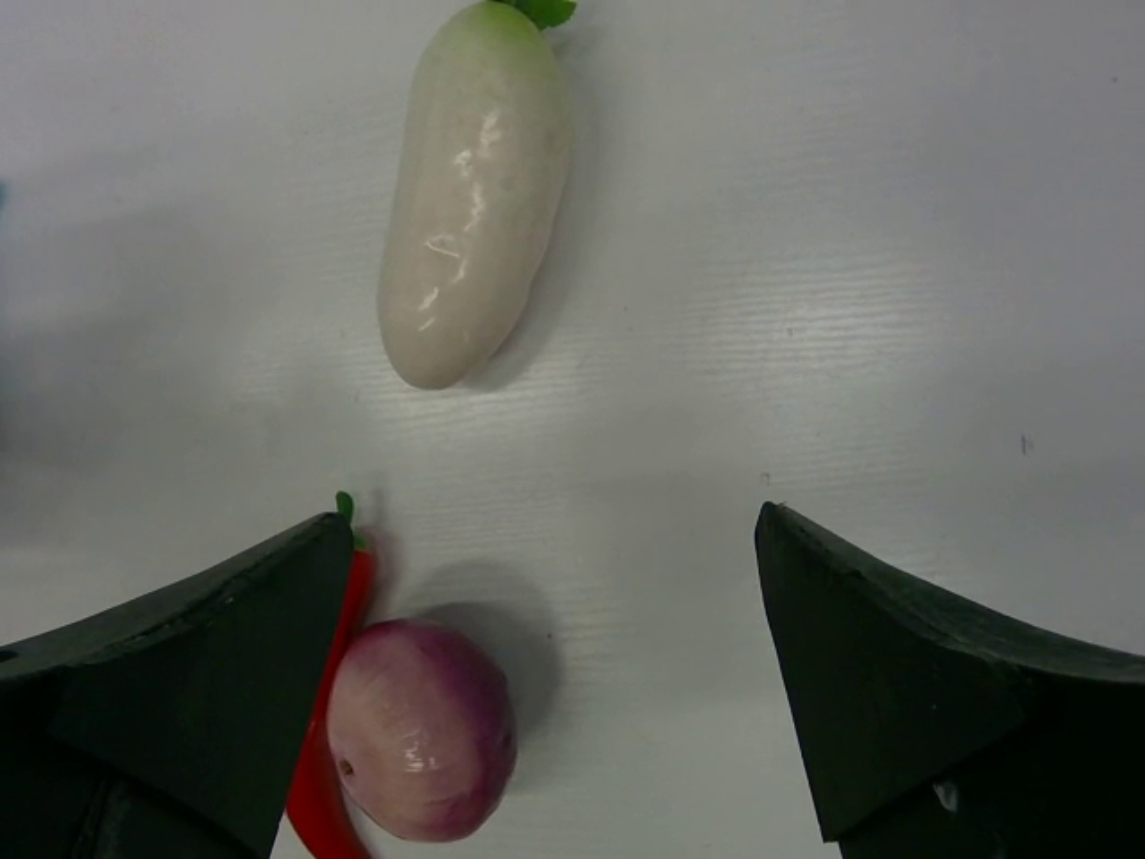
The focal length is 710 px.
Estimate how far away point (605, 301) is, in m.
0.27
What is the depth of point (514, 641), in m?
0.29
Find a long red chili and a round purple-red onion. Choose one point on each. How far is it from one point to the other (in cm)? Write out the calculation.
Long red chili: pixel (315, 809), depth ≈ 28.5 cm
Round purple-red onion: pixel (419, 716), depth ≈ 22.6 cm
Difference in the image plane ≈ 8.4 cm
Depth difference = 28.5 - 22.6 = 5.9 cm
Total distance = √(difference in the image plane² + depth difference²) = √(8.4² + 5.9²) = 10.3 cm
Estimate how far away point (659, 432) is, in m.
0.27
